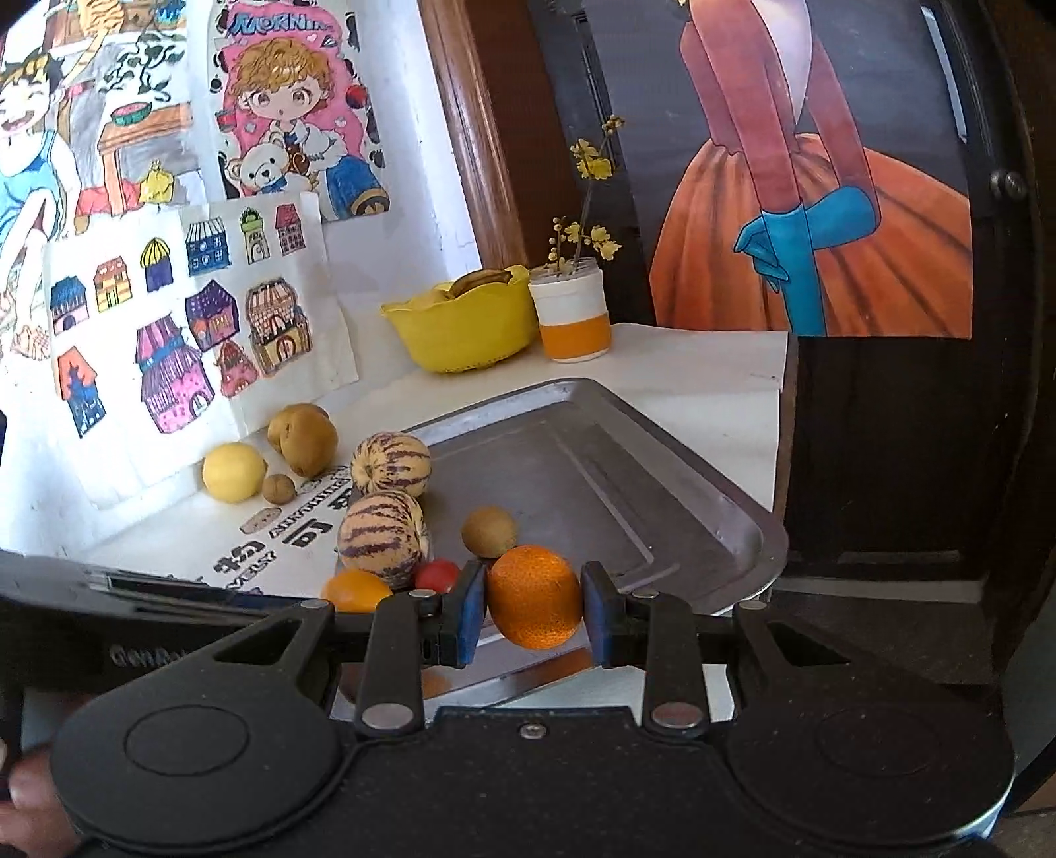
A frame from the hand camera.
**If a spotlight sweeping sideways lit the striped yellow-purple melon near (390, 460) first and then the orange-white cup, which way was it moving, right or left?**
Right

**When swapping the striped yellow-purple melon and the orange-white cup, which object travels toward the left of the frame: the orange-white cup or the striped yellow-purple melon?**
The orange-white cup

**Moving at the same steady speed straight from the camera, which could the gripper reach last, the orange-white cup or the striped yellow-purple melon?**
The orange-white cup

